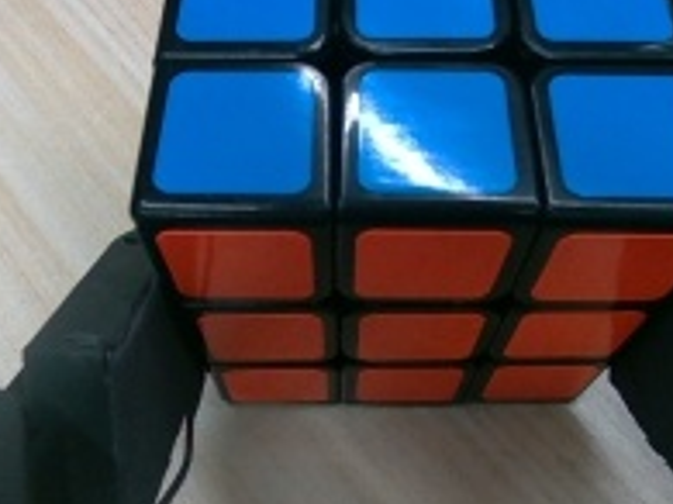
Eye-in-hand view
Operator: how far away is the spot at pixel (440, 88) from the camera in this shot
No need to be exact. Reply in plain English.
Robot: I'd estimate 6 centimeters.
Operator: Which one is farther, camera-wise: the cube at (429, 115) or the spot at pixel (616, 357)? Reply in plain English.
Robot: It's the spot at pixel (616, 357).
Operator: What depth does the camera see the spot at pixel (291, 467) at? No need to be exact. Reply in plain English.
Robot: Around 11 centimeters.
